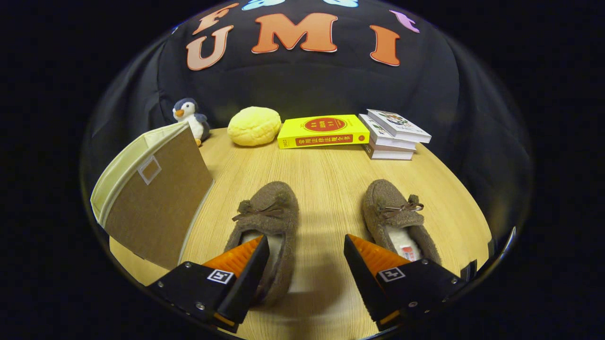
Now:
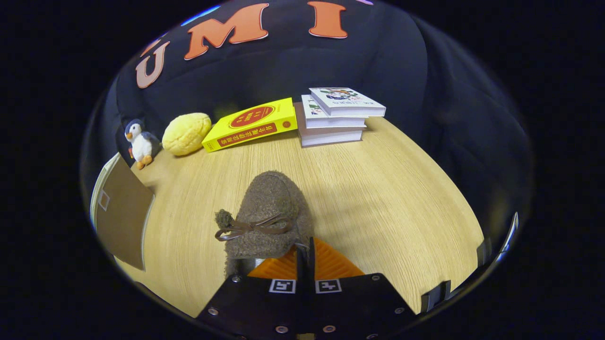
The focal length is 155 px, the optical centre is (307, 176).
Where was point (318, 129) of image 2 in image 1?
[383, 146]
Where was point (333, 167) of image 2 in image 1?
[398, 177]
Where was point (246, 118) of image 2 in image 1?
[320, 125]
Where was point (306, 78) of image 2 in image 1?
[362, 98]
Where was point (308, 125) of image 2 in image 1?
[377, 142]
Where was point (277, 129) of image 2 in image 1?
[353, 140]
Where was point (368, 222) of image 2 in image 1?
[428, 215]
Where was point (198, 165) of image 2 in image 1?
[272, 159]
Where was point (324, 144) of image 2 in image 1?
[386, 159]
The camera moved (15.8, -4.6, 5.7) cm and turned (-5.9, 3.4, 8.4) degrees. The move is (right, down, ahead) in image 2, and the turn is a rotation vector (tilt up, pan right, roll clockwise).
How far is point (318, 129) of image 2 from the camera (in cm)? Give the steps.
In image 1: (383, 146)
Lens distortion: too large to triangulate
Estimated depth ≈ 35.3 cm
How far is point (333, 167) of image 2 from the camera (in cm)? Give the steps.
In image 1: (398, 177)
Lens distortion: too large to triangulate
Estimated depth ≈ 30.5 cm
